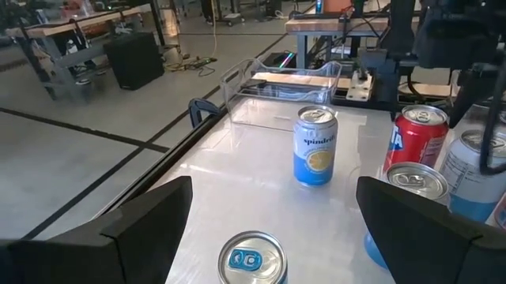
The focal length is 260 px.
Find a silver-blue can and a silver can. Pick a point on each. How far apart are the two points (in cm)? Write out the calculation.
Silver-blue can: pixel (315, 128), depth ≈ 36.9 cm
Silver can: pixel (251, 259), depth ≈ 19.4 cm
Offset across the image ≈ 14.2 cm
Depth offset = 36.9 - 19.4 = 17.5 cm
Straight-line distance = √(offset across the image² + depth offset²) = √(14.2² + 17.5²) = 22.5 cm
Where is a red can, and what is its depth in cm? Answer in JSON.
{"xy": [421, 126], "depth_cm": 33.5}
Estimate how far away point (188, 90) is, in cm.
318.9
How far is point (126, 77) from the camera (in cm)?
338.3
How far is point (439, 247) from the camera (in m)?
0.066
